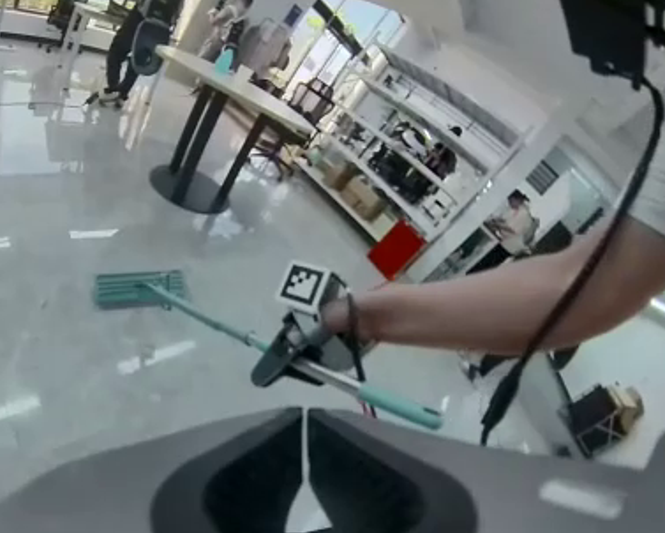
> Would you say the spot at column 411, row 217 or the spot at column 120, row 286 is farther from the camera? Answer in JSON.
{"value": "spot at column 411, row 217"}
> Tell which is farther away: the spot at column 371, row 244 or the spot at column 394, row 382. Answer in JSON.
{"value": "spot at column 371, row 244"}
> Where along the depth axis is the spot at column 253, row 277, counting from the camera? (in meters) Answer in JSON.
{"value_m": 1.28}
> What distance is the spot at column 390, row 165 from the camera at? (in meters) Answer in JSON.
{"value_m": 2.74}
